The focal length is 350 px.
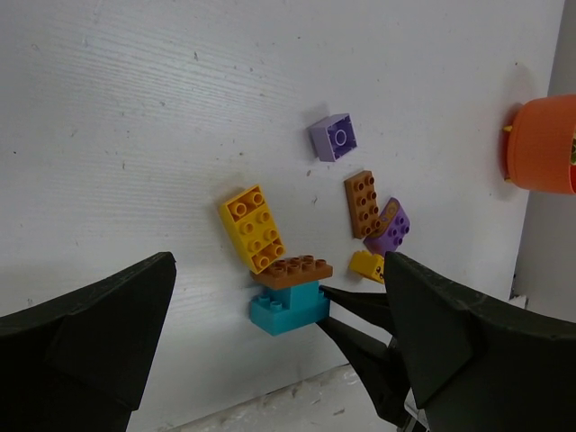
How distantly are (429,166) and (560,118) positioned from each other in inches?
8.61

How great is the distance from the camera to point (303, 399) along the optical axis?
0.357 meters

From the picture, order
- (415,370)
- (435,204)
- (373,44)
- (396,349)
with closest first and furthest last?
1. (415,370)
2. (396,349)
3. (373,44)
4. (435,204)

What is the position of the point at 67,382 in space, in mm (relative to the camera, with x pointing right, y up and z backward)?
(-51, -37, -80)

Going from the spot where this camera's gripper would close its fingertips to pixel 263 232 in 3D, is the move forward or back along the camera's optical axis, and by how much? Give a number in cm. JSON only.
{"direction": "forward", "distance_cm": 12.0}

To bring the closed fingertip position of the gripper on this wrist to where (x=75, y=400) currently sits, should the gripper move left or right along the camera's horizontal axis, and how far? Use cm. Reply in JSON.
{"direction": "left", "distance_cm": 4.6}

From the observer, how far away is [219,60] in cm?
24.5

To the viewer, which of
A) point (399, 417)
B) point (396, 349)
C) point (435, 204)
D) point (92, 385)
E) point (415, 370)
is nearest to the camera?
point (92, 385)

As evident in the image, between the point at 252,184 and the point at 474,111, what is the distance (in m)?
0.372

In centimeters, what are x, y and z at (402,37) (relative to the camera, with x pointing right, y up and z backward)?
(11.6, 19.0, -36.2)

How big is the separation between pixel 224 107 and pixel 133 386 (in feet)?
0.639

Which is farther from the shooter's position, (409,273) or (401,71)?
(401,71)

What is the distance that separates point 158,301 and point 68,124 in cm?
12.9

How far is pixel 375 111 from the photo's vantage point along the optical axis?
355 mm

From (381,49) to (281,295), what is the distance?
25.6 cm

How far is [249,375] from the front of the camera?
0.310 m

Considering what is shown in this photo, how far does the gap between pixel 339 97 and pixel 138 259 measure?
8.66 inches

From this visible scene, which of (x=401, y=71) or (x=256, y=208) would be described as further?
(x=401, y=71)

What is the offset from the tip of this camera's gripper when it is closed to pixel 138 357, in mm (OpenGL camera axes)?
(-45, -29, 33)

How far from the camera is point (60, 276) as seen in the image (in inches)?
8.13

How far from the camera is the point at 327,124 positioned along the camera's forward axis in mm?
294

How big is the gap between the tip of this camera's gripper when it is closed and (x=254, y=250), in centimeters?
11.6

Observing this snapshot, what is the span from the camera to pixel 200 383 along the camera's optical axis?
0.280m

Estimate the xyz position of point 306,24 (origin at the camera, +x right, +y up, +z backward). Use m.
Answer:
(0.013, 0.160, -0.285)

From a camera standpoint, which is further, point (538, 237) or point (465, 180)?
point (538, 237)

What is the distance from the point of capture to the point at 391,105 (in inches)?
14.51

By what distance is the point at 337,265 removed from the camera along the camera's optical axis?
14.10 inches
